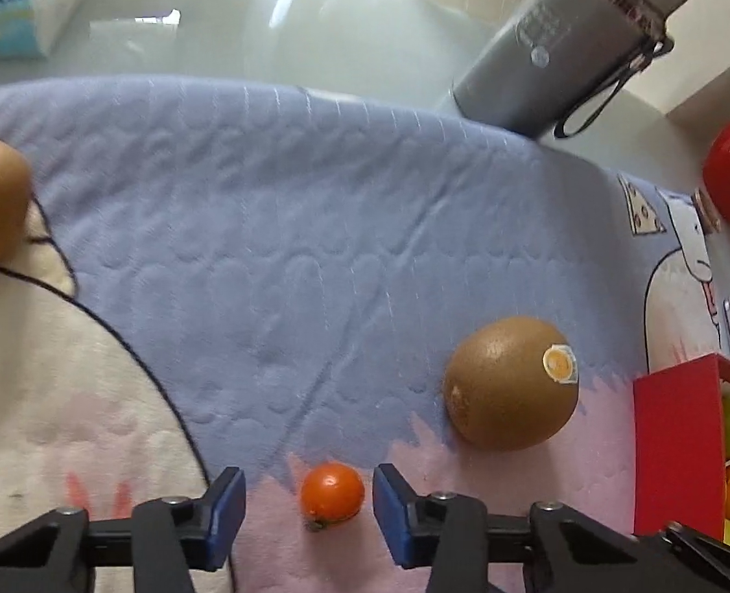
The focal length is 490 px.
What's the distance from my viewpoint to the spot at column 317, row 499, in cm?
Around 16.3 centimetres.
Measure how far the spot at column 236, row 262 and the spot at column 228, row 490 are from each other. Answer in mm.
~109 millimetres
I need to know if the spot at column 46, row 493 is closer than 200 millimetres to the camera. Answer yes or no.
Yes.
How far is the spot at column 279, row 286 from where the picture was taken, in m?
It's about 0.201 metres away.
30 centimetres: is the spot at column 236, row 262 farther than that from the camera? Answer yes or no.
No.
